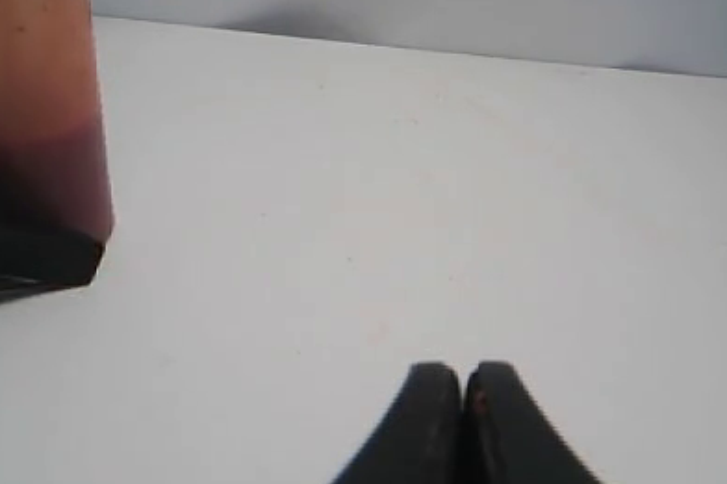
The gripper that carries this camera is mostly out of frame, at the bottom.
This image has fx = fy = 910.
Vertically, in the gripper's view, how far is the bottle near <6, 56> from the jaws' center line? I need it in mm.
up 4
